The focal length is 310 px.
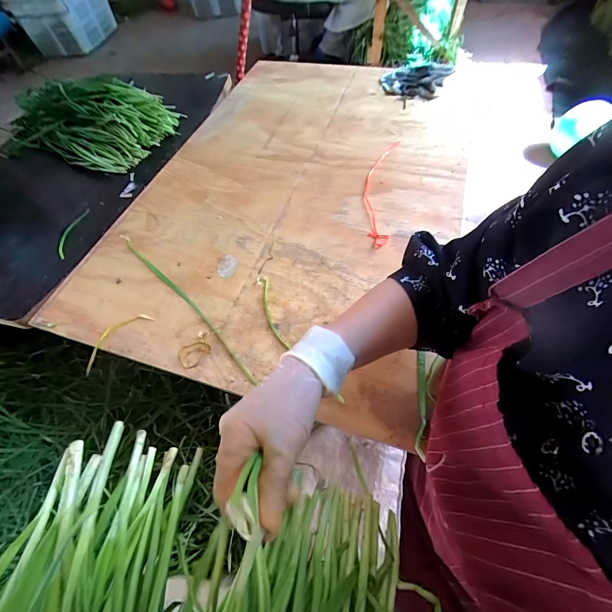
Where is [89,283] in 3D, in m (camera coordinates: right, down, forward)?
(-0.360, -0.038, 0.517)

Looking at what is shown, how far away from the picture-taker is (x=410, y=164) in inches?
24.95

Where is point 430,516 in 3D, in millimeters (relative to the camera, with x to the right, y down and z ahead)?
(128, 217, 320)

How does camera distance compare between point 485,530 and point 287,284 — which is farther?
point 287,284

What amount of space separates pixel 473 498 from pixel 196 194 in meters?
0.631

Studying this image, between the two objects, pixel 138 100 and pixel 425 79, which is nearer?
pixel 138 100

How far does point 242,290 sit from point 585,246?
15.82 inches

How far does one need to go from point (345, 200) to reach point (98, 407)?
824 mm

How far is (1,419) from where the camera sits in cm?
73.8

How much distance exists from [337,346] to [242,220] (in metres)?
0.398

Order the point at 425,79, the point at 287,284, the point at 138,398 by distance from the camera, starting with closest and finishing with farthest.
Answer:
the point at 287,284 < the point at 425,79 < the point at 138,398

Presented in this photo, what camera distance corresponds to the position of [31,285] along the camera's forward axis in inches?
21.51

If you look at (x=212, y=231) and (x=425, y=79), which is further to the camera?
(x=425, y=79)

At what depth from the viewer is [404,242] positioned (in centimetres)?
51.2

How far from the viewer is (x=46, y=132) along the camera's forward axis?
766 millimetres

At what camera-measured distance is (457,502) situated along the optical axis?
23.3cm

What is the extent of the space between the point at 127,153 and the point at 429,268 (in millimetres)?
734

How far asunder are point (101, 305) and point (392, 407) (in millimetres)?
462

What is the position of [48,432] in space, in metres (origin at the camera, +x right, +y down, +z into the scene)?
(-0.640, 0.313, 0.770)

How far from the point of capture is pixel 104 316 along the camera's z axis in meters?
0.480

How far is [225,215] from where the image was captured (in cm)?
57.5

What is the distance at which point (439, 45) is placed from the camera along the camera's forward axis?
2039 millimetres

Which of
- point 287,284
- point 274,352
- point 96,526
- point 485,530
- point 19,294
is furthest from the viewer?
point 19,294
